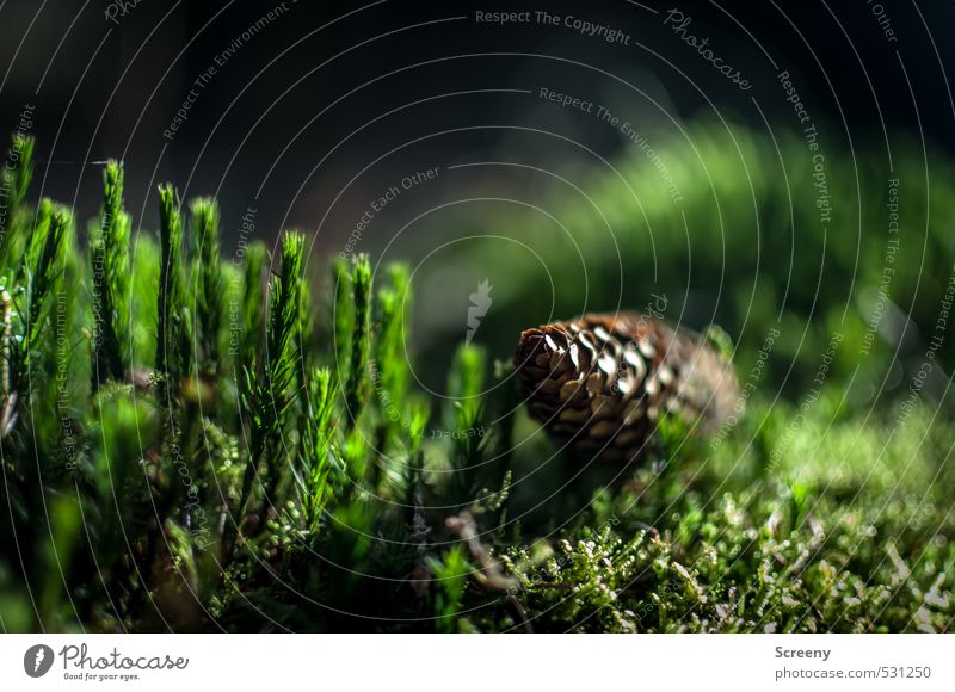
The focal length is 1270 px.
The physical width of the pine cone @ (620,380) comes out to 3.7 centimeters.
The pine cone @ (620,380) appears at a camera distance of 32.0 centimeters.
